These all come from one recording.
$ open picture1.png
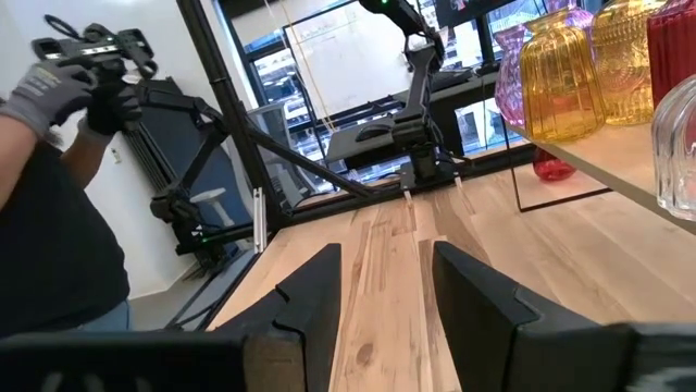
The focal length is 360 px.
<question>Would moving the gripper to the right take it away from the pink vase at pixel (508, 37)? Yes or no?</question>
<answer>No</answer>
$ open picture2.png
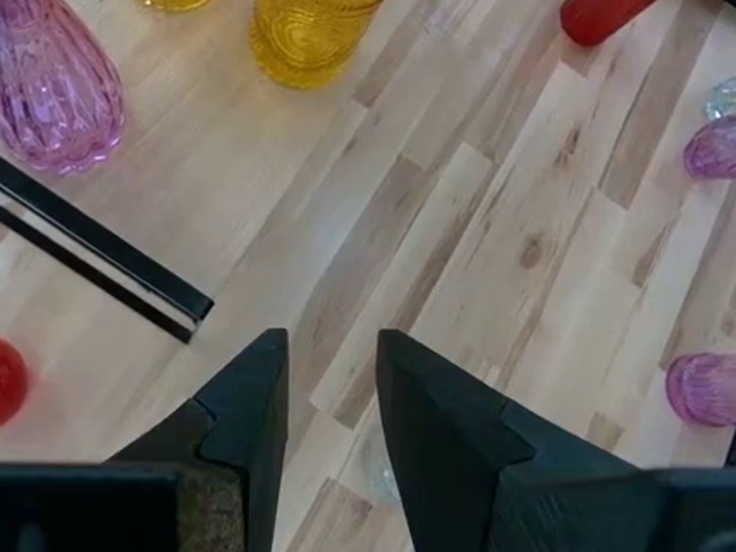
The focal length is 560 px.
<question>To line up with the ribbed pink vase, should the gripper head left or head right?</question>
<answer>Left</answer>
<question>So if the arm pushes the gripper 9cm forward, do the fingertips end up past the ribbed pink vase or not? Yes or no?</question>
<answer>No</answer>
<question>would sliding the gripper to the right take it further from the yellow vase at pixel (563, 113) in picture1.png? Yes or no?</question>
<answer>No</answer>
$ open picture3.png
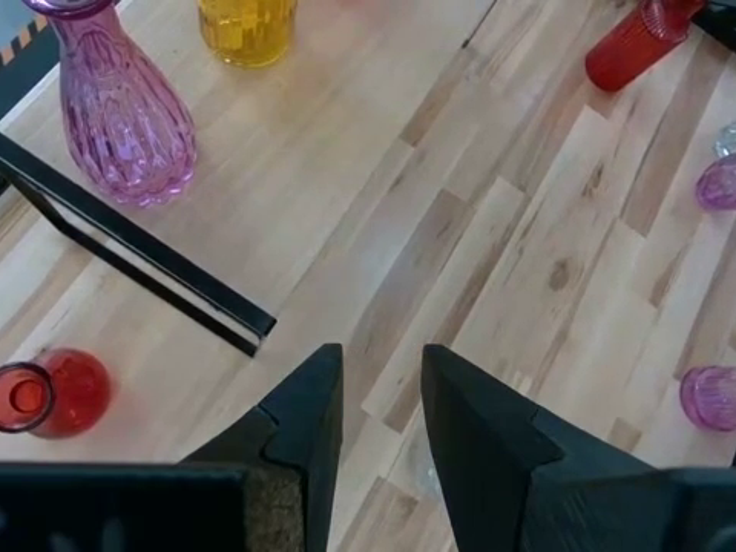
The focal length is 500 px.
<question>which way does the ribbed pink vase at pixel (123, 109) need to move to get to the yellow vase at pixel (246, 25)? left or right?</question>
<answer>Right</answer>
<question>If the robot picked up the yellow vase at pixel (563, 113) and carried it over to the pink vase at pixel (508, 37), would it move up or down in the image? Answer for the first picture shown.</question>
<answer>Up</answer>
